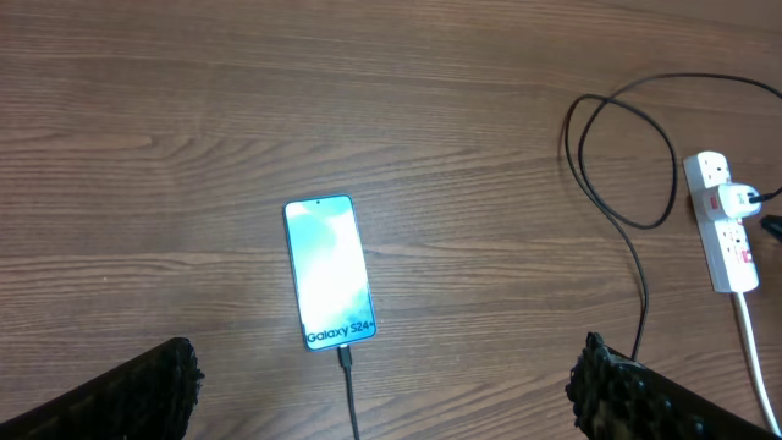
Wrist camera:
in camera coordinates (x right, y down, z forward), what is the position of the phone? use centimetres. -7.6, 0.5, 42.9
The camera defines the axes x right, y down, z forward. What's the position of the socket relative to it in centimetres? 47.6, 1.7, 56.3
